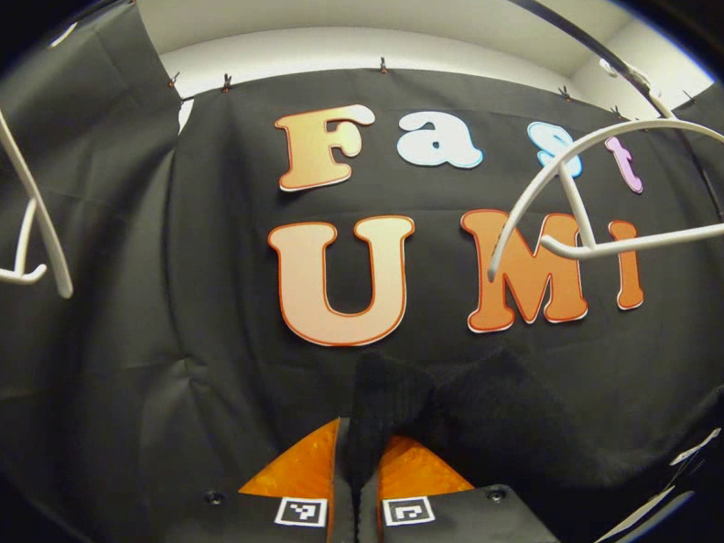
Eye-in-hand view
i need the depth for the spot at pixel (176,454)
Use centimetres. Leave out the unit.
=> 42.5
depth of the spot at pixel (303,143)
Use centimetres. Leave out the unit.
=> 70.9
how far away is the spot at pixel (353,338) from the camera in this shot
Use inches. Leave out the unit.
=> 23.0
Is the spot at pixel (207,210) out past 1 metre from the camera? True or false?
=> False
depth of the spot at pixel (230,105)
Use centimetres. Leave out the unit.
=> 75.8
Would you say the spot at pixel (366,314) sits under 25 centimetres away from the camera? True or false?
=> False
